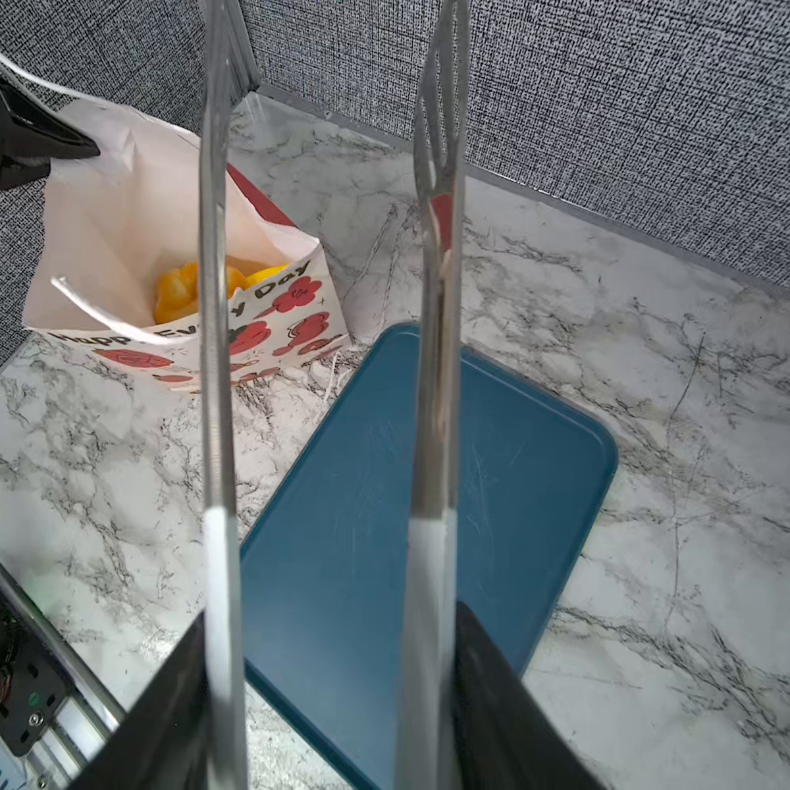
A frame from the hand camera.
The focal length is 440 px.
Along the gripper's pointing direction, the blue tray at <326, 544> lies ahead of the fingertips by 0.273 m.
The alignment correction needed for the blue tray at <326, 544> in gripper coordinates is 0.006 m left and 0.251 m down.
